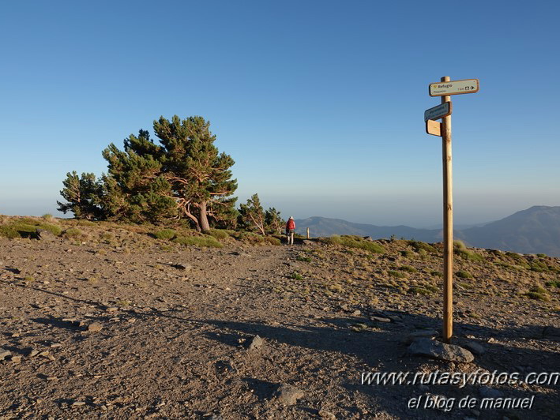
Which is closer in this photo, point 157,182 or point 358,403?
point 358,403

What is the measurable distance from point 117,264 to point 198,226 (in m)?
17.7

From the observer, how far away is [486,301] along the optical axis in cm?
1185

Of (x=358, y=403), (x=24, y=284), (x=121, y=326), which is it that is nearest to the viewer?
(x=358, y=403)

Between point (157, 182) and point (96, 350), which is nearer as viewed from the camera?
point (96, 350)

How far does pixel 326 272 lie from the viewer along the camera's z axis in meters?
15.3

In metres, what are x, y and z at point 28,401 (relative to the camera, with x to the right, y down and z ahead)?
(-3.21, 2.44, 3.92)

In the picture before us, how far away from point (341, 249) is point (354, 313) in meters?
15.4

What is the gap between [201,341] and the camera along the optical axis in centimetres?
608

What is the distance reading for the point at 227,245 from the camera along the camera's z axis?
2233 centimetres

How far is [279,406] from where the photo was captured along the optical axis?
13.6 ft

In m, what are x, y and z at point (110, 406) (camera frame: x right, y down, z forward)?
(-2.15, 2.50, 3.94)

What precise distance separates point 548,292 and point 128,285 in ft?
61.3

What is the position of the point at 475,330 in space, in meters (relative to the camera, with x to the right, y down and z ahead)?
(4.68, 2.90, 7.75)

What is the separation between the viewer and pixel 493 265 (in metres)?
22.4

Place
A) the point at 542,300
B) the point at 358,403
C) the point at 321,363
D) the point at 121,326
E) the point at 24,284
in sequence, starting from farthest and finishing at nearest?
the point at 542,300, the point at 24,284, the point at 121,326, the point at 321,363, the point at 358,403

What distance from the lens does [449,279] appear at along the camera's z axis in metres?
5.63

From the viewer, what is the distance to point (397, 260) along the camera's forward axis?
69.7 feet

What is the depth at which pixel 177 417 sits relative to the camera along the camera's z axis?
3.82 m

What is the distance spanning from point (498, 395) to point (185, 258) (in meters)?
14.2

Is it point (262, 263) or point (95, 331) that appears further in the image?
point (262, 263)

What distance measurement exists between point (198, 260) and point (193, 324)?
9.17m

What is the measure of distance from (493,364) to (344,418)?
122 inches
